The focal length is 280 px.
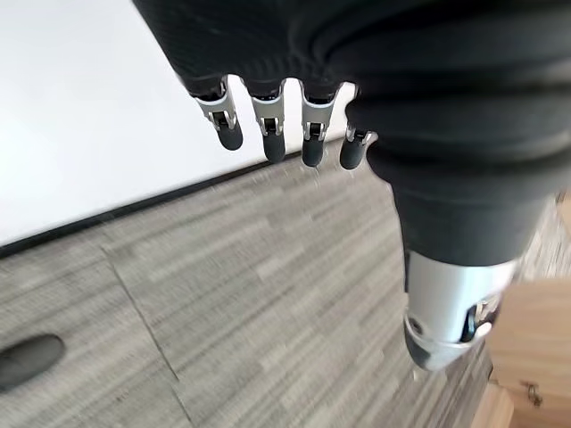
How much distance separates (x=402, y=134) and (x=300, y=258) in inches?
27.63

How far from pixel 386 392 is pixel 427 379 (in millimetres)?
216

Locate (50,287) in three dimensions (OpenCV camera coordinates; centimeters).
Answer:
(-40.0, 9.5, 46.3)

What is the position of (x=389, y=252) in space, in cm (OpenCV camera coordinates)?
(33.7, 7.9, 96.4)

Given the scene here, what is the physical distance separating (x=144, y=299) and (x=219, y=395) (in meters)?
0.248

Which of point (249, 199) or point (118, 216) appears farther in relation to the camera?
point (249, 199)

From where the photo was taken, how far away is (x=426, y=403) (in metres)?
0.925

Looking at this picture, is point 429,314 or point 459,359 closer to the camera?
point 429,314

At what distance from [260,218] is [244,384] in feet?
1.235

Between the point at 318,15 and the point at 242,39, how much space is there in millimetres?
22

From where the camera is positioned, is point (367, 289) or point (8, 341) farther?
point (367, 289)

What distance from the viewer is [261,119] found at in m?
0.157

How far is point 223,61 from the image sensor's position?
0.076 metres

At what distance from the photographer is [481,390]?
3.699 feet

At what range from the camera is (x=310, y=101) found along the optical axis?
0.135 m

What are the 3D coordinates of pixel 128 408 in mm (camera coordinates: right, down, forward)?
(-286, 313, 488)

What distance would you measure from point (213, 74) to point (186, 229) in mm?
557

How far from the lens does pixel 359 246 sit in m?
0.888

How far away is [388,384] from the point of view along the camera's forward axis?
841mm

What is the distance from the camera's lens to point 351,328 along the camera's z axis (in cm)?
80.1

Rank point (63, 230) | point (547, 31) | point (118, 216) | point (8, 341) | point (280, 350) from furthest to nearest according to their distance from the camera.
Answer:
point (280, 350) > point (118, 216) > point (63, 230) > point (8, 341) > point (547, 31)

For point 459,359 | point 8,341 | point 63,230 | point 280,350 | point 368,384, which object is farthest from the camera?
point 459,359

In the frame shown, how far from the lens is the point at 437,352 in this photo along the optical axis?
0.268 ft
